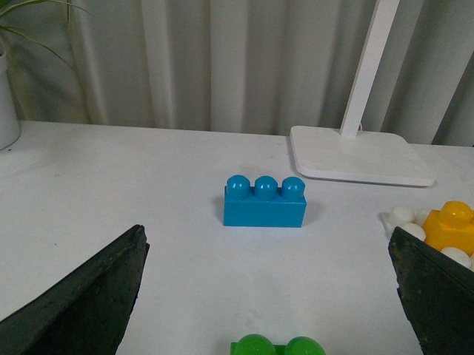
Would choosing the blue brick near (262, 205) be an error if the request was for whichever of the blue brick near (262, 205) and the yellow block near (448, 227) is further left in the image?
No.
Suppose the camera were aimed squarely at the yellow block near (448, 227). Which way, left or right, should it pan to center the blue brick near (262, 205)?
Left.
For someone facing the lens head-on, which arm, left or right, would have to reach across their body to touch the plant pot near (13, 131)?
Left.
